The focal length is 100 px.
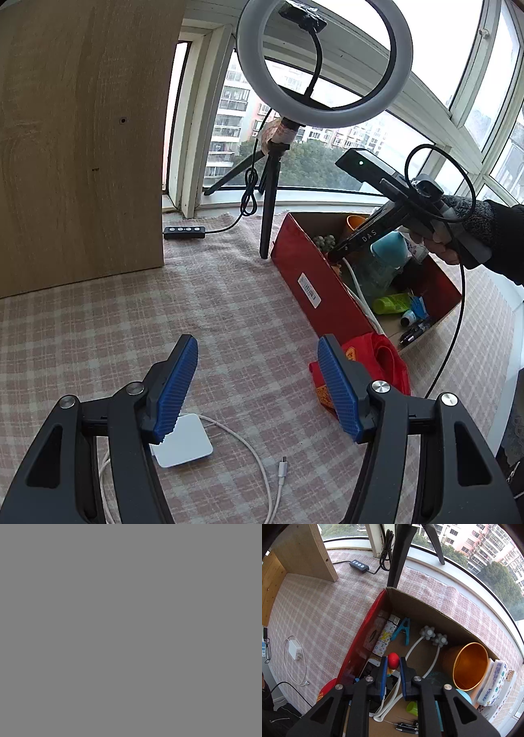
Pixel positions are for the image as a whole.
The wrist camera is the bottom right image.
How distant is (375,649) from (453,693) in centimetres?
14.5

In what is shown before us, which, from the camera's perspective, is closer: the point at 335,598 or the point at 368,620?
the point at 368,620

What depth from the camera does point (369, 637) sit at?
0.452ft

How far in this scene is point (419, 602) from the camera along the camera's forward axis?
107mm

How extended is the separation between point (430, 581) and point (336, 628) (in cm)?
23.3

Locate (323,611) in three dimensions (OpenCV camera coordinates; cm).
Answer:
(-17.1, -5.2, 20.1)

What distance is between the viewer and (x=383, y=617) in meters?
0.149

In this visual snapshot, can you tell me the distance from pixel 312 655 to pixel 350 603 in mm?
171

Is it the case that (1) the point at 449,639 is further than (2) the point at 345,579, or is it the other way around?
(2) the point at 345,579

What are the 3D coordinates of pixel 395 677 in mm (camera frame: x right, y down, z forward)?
(4, 81, 173)

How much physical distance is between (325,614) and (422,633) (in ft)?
0.715

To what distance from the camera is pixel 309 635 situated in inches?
7.84

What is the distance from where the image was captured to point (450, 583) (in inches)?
7.62

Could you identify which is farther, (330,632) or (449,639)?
(330,632)

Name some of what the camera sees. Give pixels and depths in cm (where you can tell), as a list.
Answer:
- patterned lighter (383,640): 17.8 cm
- tissue pack (494,681)
- red cardboard box (366,635): 12.2 cm
- blue clip (407,632): 17.3 cm
- orange cup (469,663): 13.5 cm

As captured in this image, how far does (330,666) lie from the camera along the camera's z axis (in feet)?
0.626

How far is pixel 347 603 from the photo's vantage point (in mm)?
200

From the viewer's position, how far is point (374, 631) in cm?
14.1
